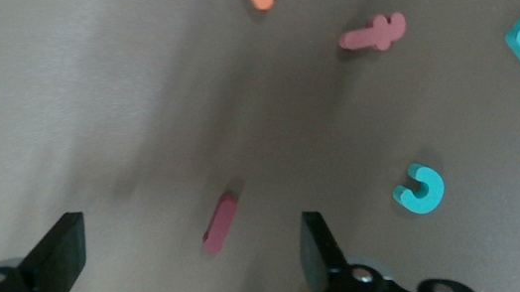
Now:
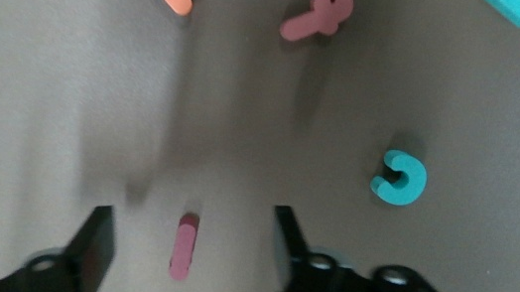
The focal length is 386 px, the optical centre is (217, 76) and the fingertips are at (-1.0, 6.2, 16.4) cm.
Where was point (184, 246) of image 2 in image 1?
[223, 220]
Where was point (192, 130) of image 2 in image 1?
[247, 115]
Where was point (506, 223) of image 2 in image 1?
[506, 243]
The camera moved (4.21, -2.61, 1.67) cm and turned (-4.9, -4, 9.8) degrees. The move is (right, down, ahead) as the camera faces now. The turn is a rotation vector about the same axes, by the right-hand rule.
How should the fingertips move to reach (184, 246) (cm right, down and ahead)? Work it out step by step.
Same point in image 1: (223, 220)
Lens distortion: small
With the camera's turn undone = (223, 220) rotated by (4.9, 4, -9.8) degrees = (271, 179)
Disparity in x = 271 - 184 = 87 px
Pixels from centre = 271 - 217 = 54 px
Depth = (focal length × move right - pixels from centre × move ahead) / disparity = (386 × 4.21 - 54 × 1.67) / 87 = (1625.06 - 90.18) / 87 = 1534.88 / 87 = 17.6 cm
Right of the camera = (x - centre x) × depth / focal length = (184 - 217) × 17.6 / 386 = -1.5 cm
Down from the camera = (y - centre y) × depth / focal length = (246 - 76) × 17.6 / 386 = 7.8 cm
From the fingertips = (right, down, depth) - fingertips = (-1.5, 7.8, 17.6) - (-1.0, 6.2, 16.4) = (-0.5, 1.6, 1.2) cm
Is that point where the fingertips would close? maybe
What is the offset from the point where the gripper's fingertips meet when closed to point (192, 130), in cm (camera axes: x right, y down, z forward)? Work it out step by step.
Same point in image 1: (247, 115)
Lens distortion: small
With the camera's turn undone = (247, 115) rotated by (4.9, 4, -9.8) degrees = (277, 74)
Disparity in x = 277 - 192 = 85 px
Pixels from centre = 277 - 217 = 60 px
Depth = (focal length × move right - pixels from centre × move ahead) / disparity = (386 × 4.21 - 60 × 1.67) / 85 = (1625.06 - 100.2) / 85 = 1524.86 / 85 = 17.9 cm
Right of the camera = (x - centre x) × depth / focal length = (192 - 217) × 17.9 / 386 = -1.2 cm
Down from the camera = (y - centre y) × depth / focal length = (130 - 76) × 17.9 / 386 = 2.5 cm
From the fingertips = (right, down, depth) - fingertips = (-1.2, 2.5, 17.9) - (-1.0, 6.2, 16.4) = (-0.2, -3.7, 1.5) cm
Is that point where the fingertips would close? no
